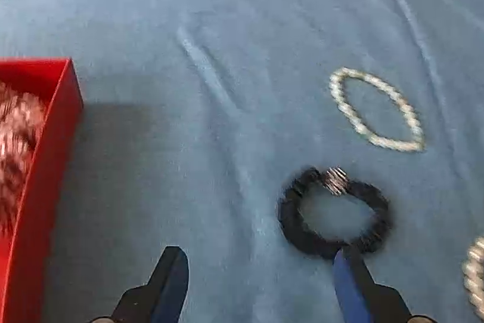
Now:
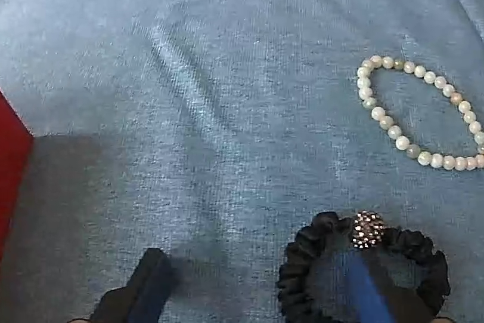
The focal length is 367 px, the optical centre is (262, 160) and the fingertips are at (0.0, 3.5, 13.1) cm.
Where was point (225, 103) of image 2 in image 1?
[237, 91]
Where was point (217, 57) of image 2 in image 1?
[230, 56]
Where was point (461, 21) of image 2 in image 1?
[409, 45]
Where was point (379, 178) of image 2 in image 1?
[344, 150]
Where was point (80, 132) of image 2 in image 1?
[124, 103]
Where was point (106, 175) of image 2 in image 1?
[149, 136]
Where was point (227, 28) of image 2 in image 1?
[236, 34]
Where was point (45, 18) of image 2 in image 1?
[78, 5]
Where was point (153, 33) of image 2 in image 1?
[179, 32]
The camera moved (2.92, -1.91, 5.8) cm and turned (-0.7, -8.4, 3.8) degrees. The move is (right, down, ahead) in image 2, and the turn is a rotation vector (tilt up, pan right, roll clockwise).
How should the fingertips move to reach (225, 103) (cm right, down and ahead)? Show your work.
Same point in image 1: (237, 91)
Lens distortion: small
Without the rotation = (237, 91) rotated by (0.7, 8.4, -3.8) degrees = (286, 86)
Shift in x = 286 - 225 = 61 px
Pixels from centre = 286 - 262 = 24 px
Depth = (focal length * move right - pixels from centre * move ahead) / shift = (367 * 2.92 - 24 * 5.8) / 61 = (1071.64 - 139.2) / 61 = 932.44 / 61 = 15.3 cm
Right of the camera = (x - centre x) * depth / focal length = (225 - 262) * 15.3 / 367 = -1.5 cm
Down from the camera = (y - centre y) * depth / focal length = (103 - 160) * 15.3 / 367 = -2.4 cm
From the fingertips = (right, down, depth) - fingertips = (-1.5, -2.4, 15.3) - (0.0, 3.5, 13.1) = (-1.5, -5.9, 2.2) cm
If I closed now, would that point be between the fingertips? no
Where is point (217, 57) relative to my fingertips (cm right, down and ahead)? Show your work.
Same point in image 1: (230, 56)
Lens distortion: small
Without the rotation = (230, 56) rotated by (0.7, 8.4, -3.8) degrees = (277, 52)
Shift in x = 277 - 217 = 60 px
Pixels from centre = 277 - 262 = 15 px
Depth = (focal length * move right - pixels from centre * move ahead) / shift = (367 * 2.92 - 15 * 5.8) / 60 = (1071.64 - 87) / 60 = 984.64 / 60 = 16.4 cm
Right of the camera = (x - centre x) * depth / focal length = (217 - 262) * 16.4 / 367 = -2.0 cm
Down from the camera = (y - centre y) * depth / focal length = (57 - 160) * 16.4 / 367 = -4.6 cm
From the fingertips = (right, down, depth) - fingertips = (-2.0, -4.6, 16.4) - (0.0, 3.5, 13.1) = (-2.0, -8.1, 3.3) cm
If I closed now, would that point be between the fingertips? no
